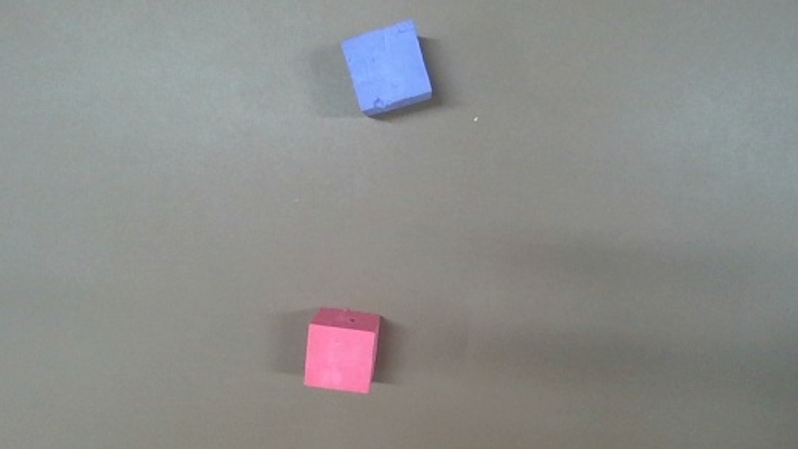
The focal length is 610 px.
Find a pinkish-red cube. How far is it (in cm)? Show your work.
Pixel: (343, 338)
Edges: (336, 388), (346, 310)
Span in pixels = sqrt((346 - 336)^2 + (388 - 310)^2) = 79 px
Real span: about 7.3 cm
Depth = focal length * real span / span in pixels = 610 * 7.3 / 79 = 56.4 cm
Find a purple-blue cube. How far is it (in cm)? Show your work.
Pixel: (384, 58)
Edges: (377, 30), (399, 107)
Span in pixels = sqrt((399 - 377)^2 + (107 - 30)^2) = 80 px
Real span: about 6.2 cm
Depth = focal length * real span / span in pixels = 610 * 6.2 / 80 = 47.3 cm
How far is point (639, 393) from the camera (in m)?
0.604
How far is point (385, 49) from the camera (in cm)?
49.0
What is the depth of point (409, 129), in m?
0.559
